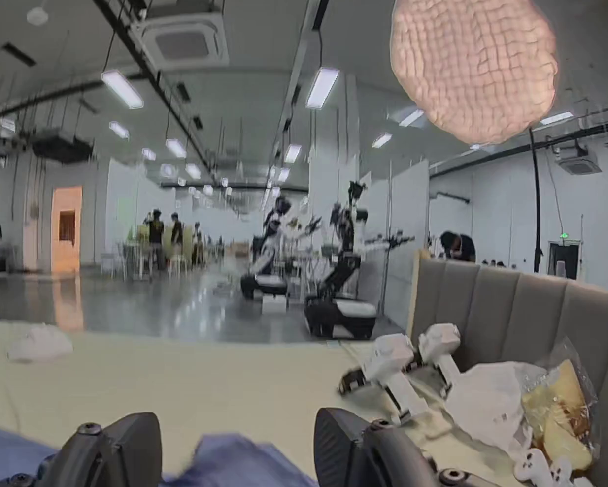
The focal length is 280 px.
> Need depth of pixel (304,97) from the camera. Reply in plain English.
Close to 6.32 m.
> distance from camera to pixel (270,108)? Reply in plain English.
Somewhere near 6.75 m.
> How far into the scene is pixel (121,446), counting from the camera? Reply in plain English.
Estimated at 0.05 m.
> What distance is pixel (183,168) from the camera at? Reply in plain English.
7.05 m or so.
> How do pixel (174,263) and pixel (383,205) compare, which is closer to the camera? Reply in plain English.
Pixel (383,205) is the nearer one.
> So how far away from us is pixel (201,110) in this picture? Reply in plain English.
It's roughly 6.65 m from the lens.
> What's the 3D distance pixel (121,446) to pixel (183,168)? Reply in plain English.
Straight line: 7.99 m.
